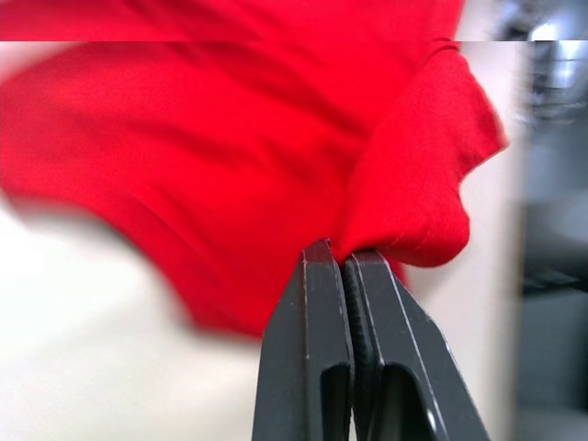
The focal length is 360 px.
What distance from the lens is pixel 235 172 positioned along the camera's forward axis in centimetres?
18.4

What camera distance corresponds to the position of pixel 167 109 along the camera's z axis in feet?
0.65

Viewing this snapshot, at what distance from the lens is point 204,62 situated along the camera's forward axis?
21.1cm

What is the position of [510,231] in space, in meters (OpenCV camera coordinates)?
(0.119, 0.006, 0.197)

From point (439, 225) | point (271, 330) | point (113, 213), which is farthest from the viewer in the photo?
point (113, 213)

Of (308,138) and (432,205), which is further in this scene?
(308,138)

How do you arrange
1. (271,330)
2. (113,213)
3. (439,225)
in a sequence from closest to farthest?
(271,330) < (439,225) < (113,213)

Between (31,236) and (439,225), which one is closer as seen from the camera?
(439,225)

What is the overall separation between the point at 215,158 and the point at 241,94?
45 millimetres

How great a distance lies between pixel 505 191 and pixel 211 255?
6.77 inches

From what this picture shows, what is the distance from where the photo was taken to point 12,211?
17.3 cm

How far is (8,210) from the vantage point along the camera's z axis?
173 mm

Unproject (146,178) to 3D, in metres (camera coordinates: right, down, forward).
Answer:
(-0.074, -0.021, 0.180)

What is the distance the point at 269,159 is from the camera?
0.19 metres

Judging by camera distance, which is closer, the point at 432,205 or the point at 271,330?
the point at 271,330

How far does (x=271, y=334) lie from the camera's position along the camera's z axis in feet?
0.20

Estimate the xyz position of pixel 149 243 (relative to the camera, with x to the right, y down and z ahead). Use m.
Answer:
(-0.066, 0.011, 0.165)

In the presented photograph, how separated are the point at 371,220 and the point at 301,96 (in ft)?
0.45

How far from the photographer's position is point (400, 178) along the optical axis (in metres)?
0.10

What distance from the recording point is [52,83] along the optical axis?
7.90 inches

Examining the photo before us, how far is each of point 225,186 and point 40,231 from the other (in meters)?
0.09
